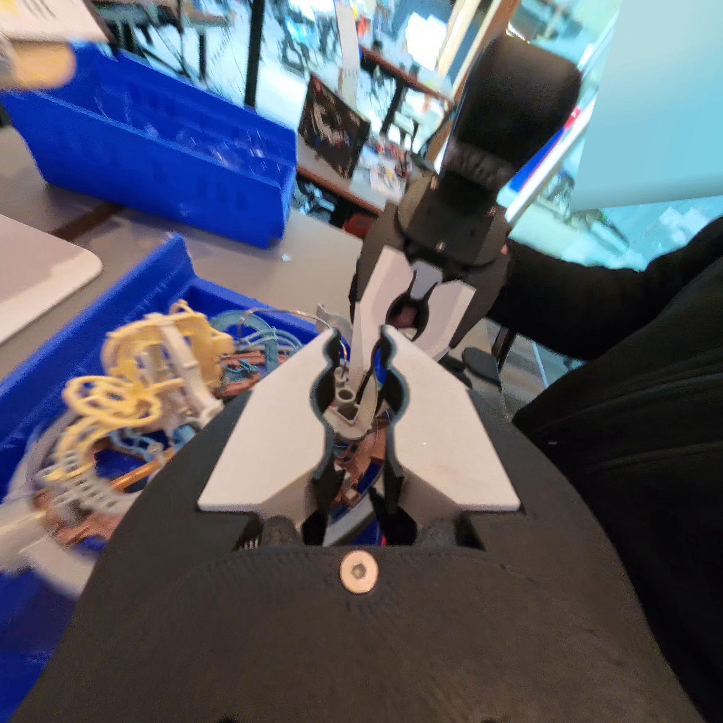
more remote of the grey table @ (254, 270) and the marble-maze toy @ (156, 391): grey table
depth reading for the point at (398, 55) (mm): 2157
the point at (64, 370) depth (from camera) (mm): 183
